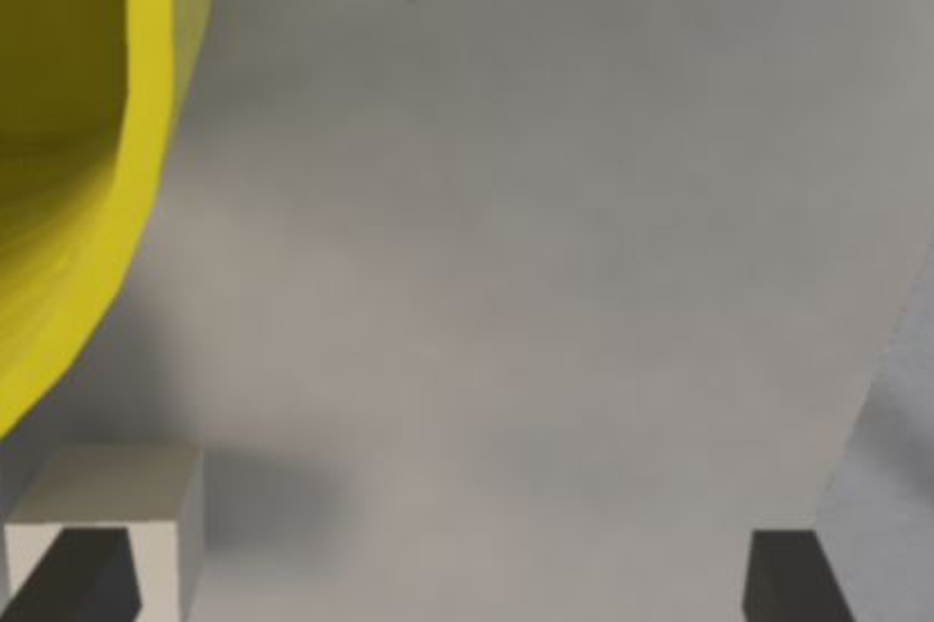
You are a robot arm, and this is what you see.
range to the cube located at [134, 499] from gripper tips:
7.1 cm.
